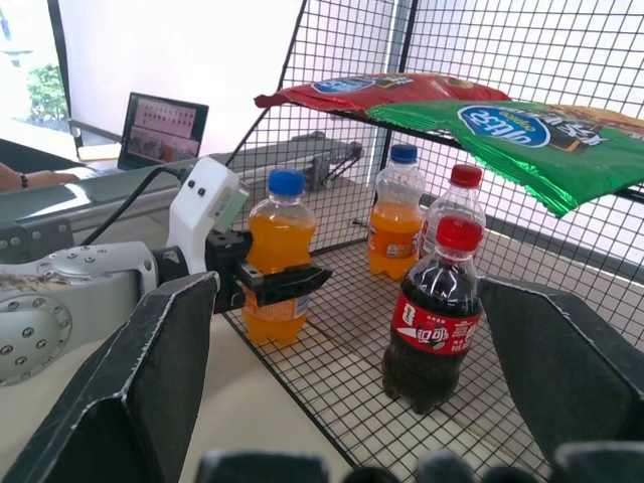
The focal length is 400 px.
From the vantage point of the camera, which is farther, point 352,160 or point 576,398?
point 352,160

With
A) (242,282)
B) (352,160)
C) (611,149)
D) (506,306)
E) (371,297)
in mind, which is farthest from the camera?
(352,160)

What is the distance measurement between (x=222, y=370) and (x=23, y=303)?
0.17 metres

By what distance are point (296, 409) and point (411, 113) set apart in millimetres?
232

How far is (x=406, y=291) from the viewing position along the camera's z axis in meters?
0.29

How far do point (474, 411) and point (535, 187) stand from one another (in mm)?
213

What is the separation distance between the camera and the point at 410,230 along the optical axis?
44.8 centimetres

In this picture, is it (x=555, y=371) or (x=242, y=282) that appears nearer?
(x=555, y=371)

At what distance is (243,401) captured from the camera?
1.011 feet

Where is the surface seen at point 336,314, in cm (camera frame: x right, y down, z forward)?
(2.0, 7.6, 41.4)

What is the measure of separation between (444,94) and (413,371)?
22.2 cm

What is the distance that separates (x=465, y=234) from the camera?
26.8 centimetres

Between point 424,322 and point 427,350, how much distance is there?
0.02m

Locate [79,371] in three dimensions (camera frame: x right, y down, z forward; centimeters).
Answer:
(-3.7, 2.0, 6.1)

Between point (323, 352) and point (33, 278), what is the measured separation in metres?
0.23

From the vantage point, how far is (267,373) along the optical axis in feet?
1.11

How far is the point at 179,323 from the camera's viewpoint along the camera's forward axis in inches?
3.01

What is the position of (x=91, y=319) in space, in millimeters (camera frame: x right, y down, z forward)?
(-135, 46, 233)

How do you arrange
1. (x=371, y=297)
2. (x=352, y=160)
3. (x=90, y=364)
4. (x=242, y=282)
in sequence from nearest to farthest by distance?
(x=90, y=364), (x=242, y=282), (x=371, y=297), (x=352, y=160)

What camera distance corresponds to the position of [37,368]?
21.2 cm

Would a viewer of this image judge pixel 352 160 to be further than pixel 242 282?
Yes

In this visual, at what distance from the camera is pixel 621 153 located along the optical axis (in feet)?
0.68

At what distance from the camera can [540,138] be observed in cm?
22.2
